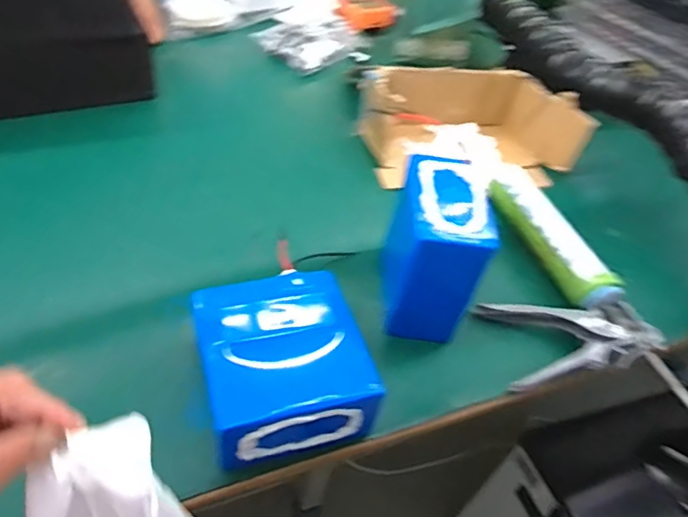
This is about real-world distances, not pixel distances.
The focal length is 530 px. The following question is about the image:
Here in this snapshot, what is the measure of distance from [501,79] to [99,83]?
0.672 meters

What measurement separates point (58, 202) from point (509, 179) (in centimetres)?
62.4

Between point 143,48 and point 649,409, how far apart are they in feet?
3.396

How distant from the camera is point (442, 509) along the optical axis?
1195 mm

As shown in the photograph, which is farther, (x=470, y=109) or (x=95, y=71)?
(x=470, y=109)

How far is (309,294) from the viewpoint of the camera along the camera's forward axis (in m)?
0.513

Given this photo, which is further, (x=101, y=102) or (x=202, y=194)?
(x=101, y=102)

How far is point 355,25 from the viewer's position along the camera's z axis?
1172 millimetres

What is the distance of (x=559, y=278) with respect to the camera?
664mm

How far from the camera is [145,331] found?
0.560 metres

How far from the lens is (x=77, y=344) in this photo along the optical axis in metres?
0.543

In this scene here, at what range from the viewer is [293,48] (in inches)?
41.04

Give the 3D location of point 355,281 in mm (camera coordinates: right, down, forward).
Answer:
(10, 28, 682)

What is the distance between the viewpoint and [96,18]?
2.524 ft

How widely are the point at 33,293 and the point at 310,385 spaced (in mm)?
350

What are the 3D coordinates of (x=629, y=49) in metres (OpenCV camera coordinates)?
(0.547, -0.410, 1.077)

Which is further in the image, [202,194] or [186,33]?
[186,33]

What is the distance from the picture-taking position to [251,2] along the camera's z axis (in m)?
1.139

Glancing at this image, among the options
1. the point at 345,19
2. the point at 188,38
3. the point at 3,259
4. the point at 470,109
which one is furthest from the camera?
the point at 345,19

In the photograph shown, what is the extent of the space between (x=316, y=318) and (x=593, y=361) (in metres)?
0.296

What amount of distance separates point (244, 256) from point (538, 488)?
1.893 ft

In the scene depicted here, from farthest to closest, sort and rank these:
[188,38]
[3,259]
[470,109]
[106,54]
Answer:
[188,38] > [470,109] > [106,54] > [3,259]

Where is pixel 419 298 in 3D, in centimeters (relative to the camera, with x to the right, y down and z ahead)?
(7.3, 3.9, 54.6)
